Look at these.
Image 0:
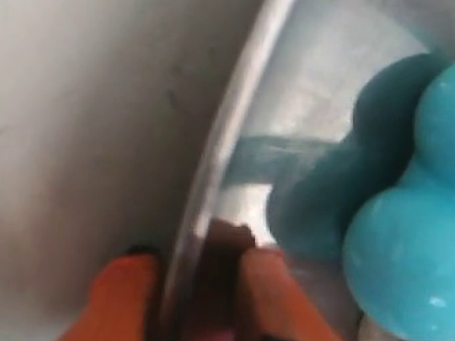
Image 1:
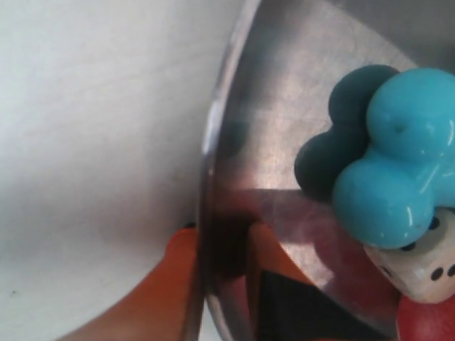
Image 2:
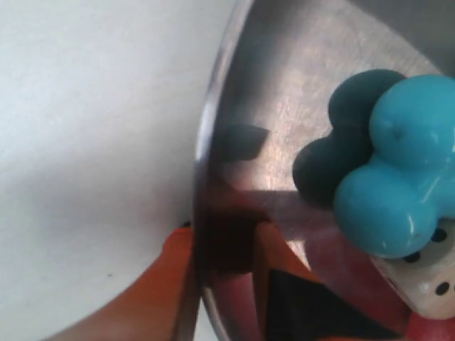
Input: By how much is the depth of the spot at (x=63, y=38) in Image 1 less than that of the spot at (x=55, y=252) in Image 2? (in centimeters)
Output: 2.3 centimeters
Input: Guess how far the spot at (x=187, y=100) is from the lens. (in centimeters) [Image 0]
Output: 10.6 centimeters
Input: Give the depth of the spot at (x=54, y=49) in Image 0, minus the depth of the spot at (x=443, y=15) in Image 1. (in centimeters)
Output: -3.6 centimeters
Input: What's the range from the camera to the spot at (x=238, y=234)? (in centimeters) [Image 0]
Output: 11.4 centimeters
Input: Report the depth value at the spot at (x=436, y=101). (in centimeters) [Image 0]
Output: 11.4 centimeters
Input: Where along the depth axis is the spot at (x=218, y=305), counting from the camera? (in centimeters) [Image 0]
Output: 11.6 centimeters
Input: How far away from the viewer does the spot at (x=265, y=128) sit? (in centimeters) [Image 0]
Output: 10.9 centimeters
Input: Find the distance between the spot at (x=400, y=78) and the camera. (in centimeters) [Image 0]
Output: 12.1 centimeters
